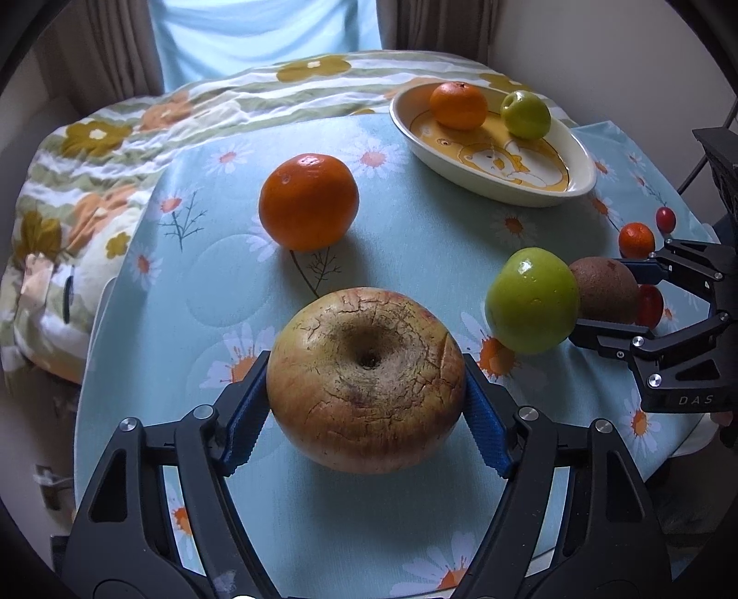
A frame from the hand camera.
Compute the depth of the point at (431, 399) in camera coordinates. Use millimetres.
77 millimetres
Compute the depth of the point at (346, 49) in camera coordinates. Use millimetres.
1104 millimetres
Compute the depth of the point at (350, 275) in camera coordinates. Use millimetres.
169 millimetres
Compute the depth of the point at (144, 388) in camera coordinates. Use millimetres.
128 millimetres
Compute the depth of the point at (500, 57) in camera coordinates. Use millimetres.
950 millimetres
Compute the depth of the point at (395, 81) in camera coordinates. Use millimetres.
726 millimetres
